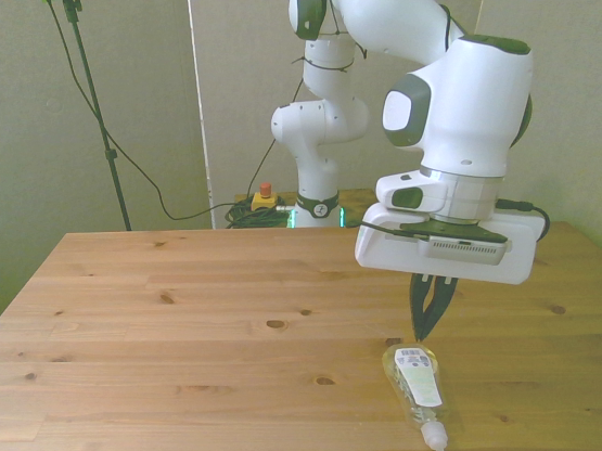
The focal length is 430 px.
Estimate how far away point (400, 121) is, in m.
0.493
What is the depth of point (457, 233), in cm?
48.7
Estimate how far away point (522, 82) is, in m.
0.405
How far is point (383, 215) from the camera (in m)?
0.482
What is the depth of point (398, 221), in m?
0.488
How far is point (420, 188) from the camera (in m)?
0.457
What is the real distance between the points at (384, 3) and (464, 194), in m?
0.328
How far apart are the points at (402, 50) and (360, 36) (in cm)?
6.6
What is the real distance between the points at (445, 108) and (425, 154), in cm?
5.4
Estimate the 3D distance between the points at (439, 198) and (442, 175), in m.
0.025
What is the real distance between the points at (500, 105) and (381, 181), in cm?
14.0
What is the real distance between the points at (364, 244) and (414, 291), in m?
0.099
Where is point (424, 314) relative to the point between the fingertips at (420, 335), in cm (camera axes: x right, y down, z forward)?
-0.4, -3.0, -2.4
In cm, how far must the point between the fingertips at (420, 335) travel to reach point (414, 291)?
6.5
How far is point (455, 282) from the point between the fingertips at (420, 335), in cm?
8.9
